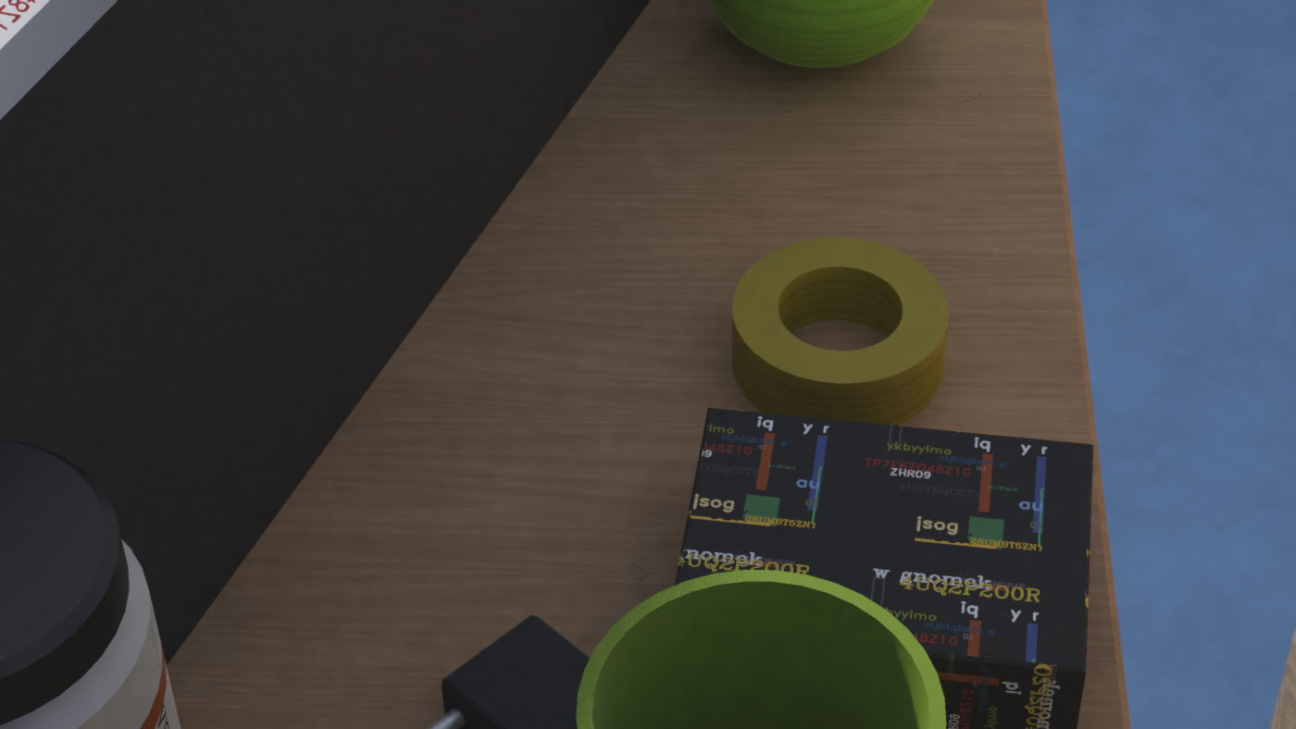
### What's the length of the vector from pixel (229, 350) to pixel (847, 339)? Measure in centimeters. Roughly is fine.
about 17cm

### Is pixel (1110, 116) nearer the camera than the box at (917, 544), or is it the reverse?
the box at (917, 544)

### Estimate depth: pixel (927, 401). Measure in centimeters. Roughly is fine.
about 65cm

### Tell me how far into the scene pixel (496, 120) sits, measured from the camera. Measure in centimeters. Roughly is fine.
about 69cm

